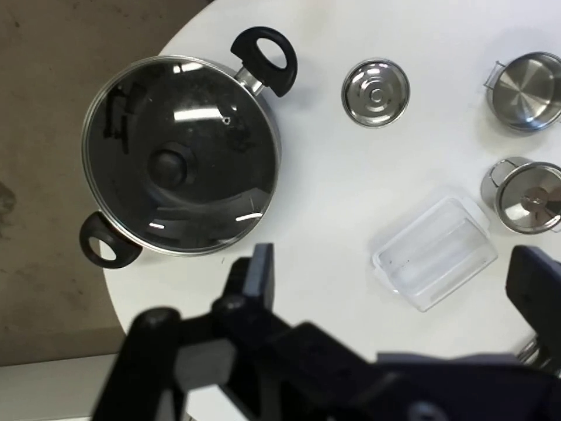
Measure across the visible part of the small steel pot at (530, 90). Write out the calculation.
Physical size ≈ 9.9 cm
Opposite edges: (520, 57), (541, 129)
Size in pixels = √((541 - 520)² + (129 - 57)²) = 75 px
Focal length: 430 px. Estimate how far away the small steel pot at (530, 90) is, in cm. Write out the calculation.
Distance = focal length × physical size / size in pixels = 430 × 9.9 / 75 = 56.8 cm
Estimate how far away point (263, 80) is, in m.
0.495
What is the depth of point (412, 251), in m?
0.654
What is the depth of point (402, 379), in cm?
8.0
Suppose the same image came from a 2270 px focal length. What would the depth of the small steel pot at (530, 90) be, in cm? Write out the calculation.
Distance = focal length × physical size / size in pixels = 2270 × 9.9 / 75 = 299.6 cm
